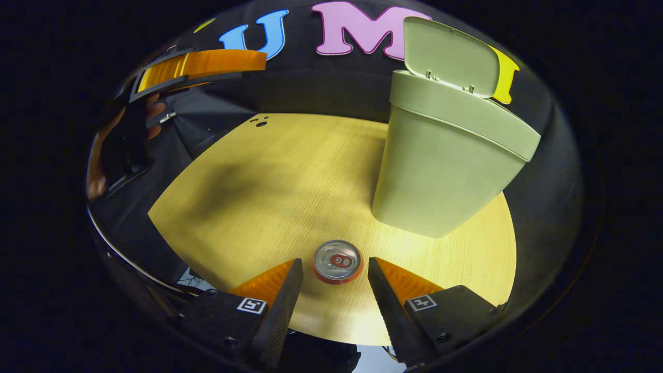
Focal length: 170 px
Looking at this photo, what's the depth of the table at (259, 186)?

About 37.4 centimetres

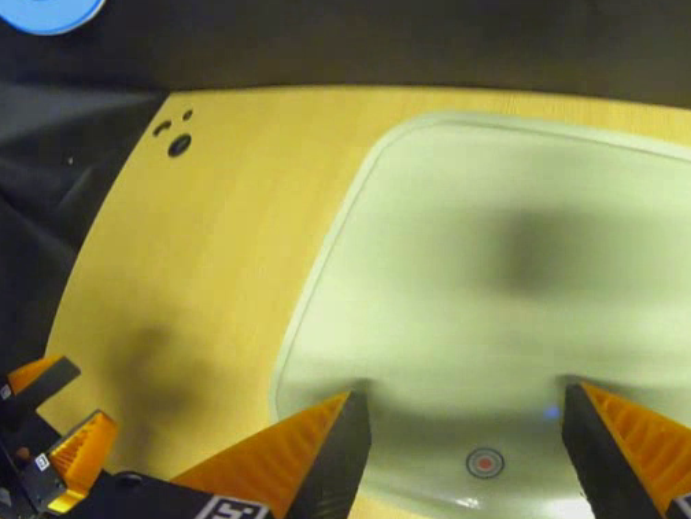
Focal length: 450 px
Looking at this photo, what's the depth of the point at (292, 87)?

About 65.6 centimetres

